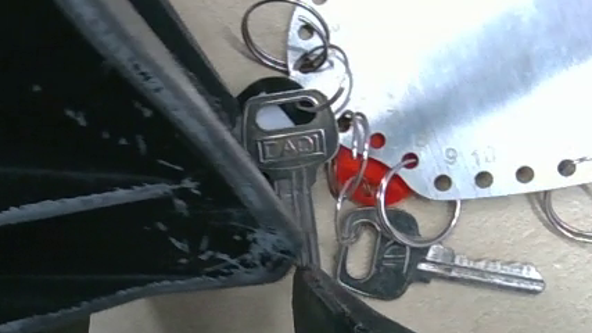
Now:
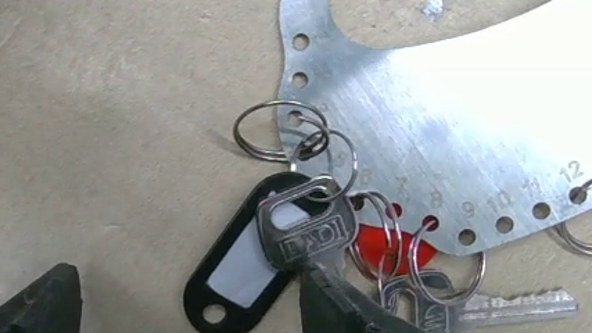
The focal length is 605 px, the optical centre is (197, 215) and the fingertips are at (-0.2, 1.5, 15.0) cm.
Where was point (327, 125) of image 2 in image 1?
[331, 41]
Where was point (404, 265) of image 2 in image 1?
[373, 196]
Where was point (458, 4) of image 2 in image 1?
out of view
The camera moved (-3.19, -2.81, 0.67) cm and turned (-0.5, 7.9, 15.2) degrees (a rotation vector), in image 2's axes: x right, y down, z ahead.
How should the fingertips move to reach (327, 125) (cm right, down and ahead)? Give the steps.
In image 1: (331, 41)
Lens distortion: small
Without the rotation = (331, 41) rotated by (0.5, -7.9, -15.2) degrees = (197, 20)
Parallax in x = 197 − 327 = -130 px
Pixels from centre = 197 − 197 = 0 px
Depth = (focal length × move right − pixels from centre × move ahead) / parallax = (605 × (-3.19) − 0 × 0.67) / (-130) = (-1929.95 − 0) / (-130) = -1929.95 / (-130) = 14.8 cm
Right of the camera = (x − centre x) × depth / focal length = (327 − 197) × 14.8 / 605 = 3.2 cm
Down from the camera = (y − centre y) × depth / focal length = (125 − 215) × 14.8 / 605 = -2.2 cm
Offset = (right, down, depth) − fingertips = (3.2, -2.2, 14.8) − (-0.2, 1.5, 15.0) = (3.4, -3.7, -0.2) cm
If I closed now, would that point be between the fingertips? no
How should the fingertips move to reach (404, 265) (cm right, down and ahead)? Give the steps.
In image 1: (373, 196)
Lens distortion: small
Without the rotation = (373, 196) rotated by (0.5, -7.9, -15.2) degrees = (275, 158)
Parallax in x = 275 − 404 = -129 px
Pixels from centre = 275 − 197 = 78 px
Depth = (focal length × move right − pixels from centre × move ahead) / parallax = (605 × (-3.19) − 78 × 0.67) / (-129) = (-1929.95 − 52.26) / (-129) = -1982.21 / (-129) = 15.4 cm
Right of the camera = (x − centre x) × depth / focal length = (404 − 197) × 15.4 / 605 = 5.3 cm
Down from the camera = (y − centre y) × depth / focal length = (265 − 215) × 15.4 / 605 = 1.3 cm
Offset = (right, down, depth) − fingertips = (5.3, 1.3, 15.4) − (-0.2, 1.5, 15.0) = (5.5, -0.2, 0.4) cm
If I closed now, would that point be between the fingertips? no
